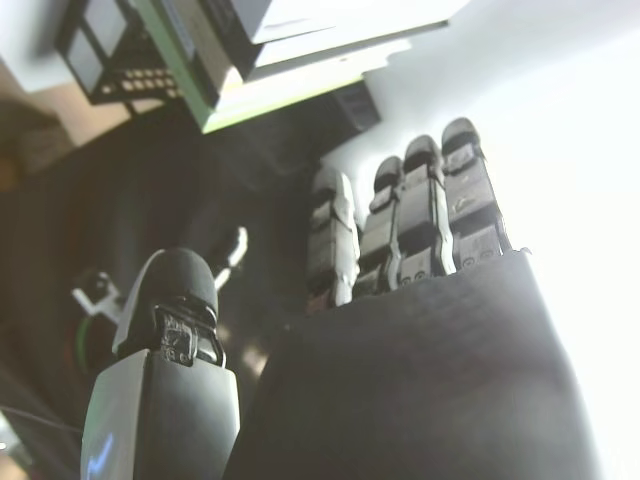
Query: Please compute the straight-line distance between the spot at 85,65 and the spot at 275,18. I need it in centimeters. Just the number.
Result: 42.7
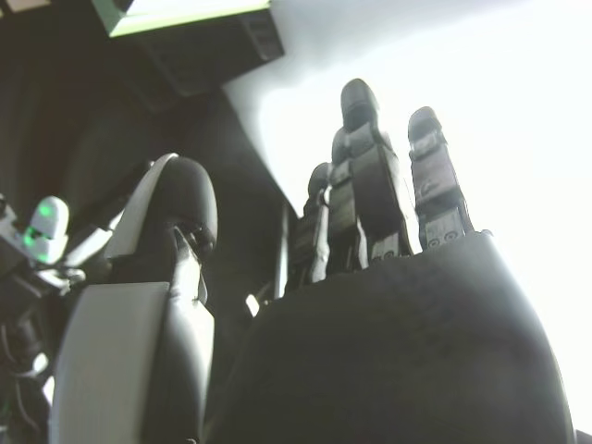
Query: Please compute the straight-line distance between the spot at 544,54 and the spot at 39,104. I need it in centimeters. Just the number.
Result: 94.3
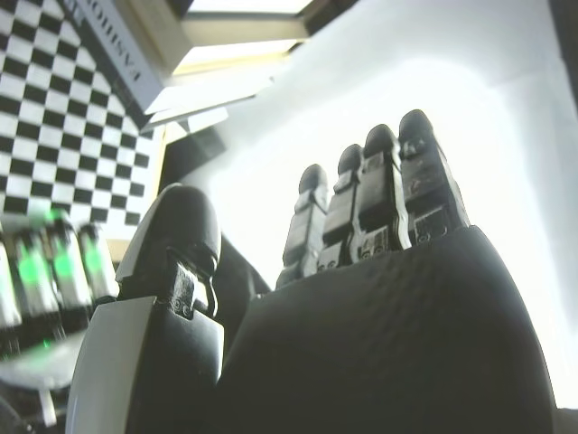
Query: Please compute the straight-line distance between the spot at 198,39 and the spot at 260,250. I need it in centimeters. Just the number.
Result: 62.9
